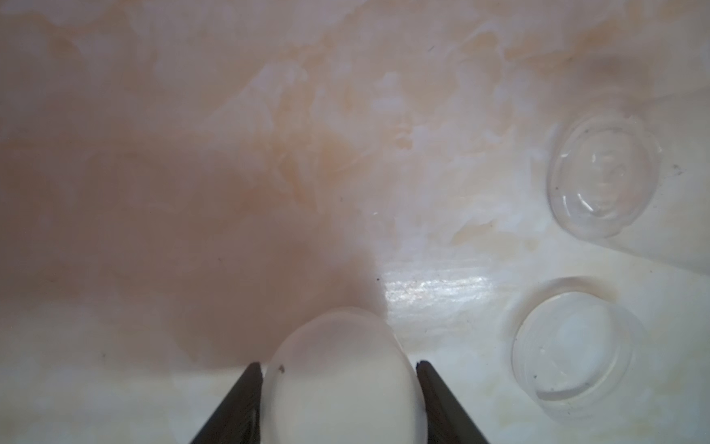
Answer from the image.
How far is the point at column 586, row 217 from me, looking through this camera (millimeters)?
126 mm.
how far away is the point at column 589, row 0 from the camera in this shot
In millimeters, please.
110 mm.
The point at column 81, row 412 from the point at column 61, row 54, distance (millimeters)?
133 mm.
Distance of the point at column 551, row 110 from the lens (millimeters)?
115 mm.
Estimate depth: the point at column 81, row 412. In millimeters, please.
109 mm.
